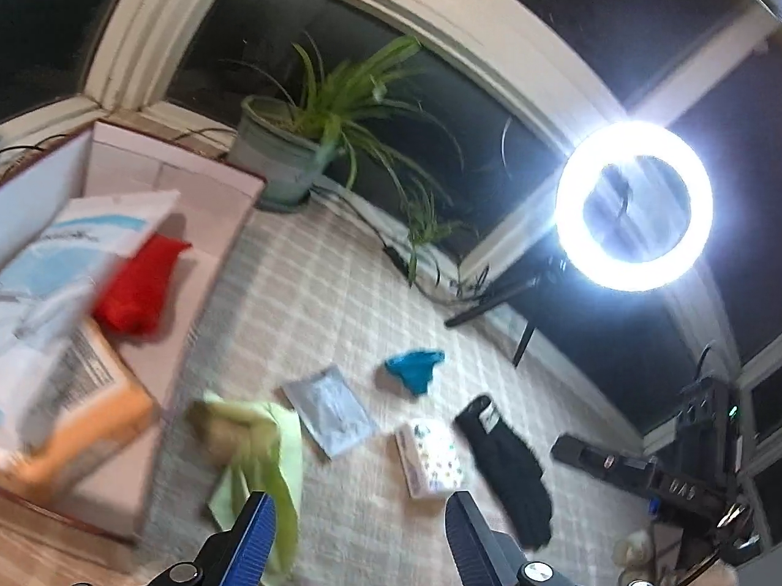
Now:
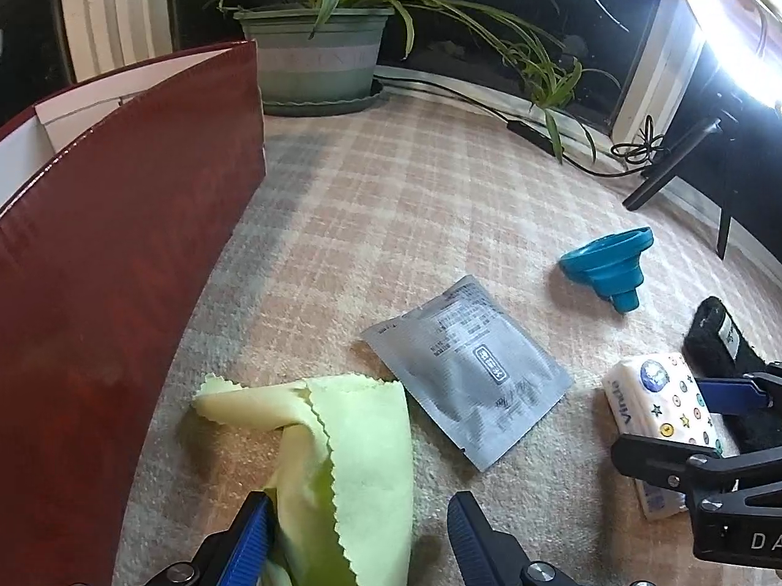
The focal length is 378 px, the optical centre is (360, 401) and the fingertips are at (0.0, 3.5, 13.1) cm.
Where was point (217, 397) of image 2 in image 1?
[218, 402]
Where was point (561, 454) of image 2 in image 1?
[367, 459]
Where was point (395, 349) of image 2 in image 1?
[295, 396]
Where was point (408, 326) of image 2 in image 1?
[303, 385]
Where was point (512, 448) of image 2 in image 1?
[344, 451]
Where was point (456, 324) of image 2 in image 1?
[325, 389]
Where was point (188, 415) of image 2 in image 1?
[194, 408]
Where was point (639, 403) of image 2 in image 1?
[411, 442]
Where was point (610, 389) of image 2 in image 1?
[398, 434]
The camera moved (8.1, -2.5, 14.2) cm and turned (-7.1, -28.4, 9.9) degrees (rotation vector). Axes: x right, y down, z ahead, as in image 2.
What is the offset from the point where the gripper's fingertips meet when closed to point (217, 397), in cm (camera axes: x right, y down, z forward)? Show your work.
In image 1: (218, 402)
Lens distortion: small
Corrected for the turn = (218, 402) rotated by (7.1, 28.4, -9.9) degrees = (409, 363)
Disparity in x = 409 − 217 = 192 px
Pixels from centre = 409 − 360 = 49 px
Depth = (focal length × move right − pixels from centre × move ahead) / disparity = (378 × 8.1 − 49 × 14.2) / 192 = (3061.8 − 695.8) / 192 = 2366 / 192 = 12.3 cm
Right of the camera ≈ -4.9 cm
Down from the camera ≈ -0.2 cm
Offset = (right, down, depth) − fingertips = (-4.9, -0.2, 12.3) − (0.0, 3.5, 13.1) = (-4.9, -3.7, -0.8) cm
If I closed now, would that point be between the fingertips? no
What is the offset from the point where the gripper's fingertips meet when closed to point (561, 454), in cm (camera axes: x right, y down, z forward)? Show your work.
In image 1: (367, 459)
Lens distortion: too large to triangulate
Depth ≈ 14.1 cm
Right of the camera ≈ 8.4 cm
Down from the camera ≈ 2.2 cm
Offset = (right, down, depth) − fingertips = (8.4, 2.2, 14.1) − (0.0, 3.5, 13.1) = (8.4, -1.3, 1.0) cm
If I closed now, would that point be between the fingertips? no
